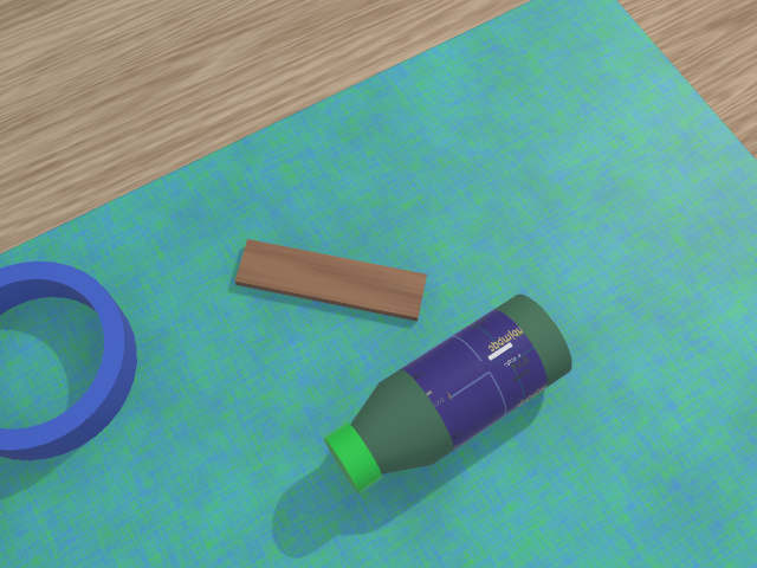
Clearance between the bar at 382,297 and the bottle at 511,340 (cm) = 2.6
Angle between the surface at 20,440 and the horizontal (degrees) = 0
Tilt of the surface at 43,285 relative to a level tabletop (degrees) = 90
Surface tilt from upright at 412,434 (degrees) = 56
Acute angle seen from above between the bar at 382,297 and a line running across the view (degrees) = 12
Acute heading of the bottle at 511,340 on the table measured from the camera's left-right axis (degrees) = 34
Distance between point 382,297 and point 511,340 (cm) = 8.0
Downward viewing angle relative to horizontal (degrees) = 67
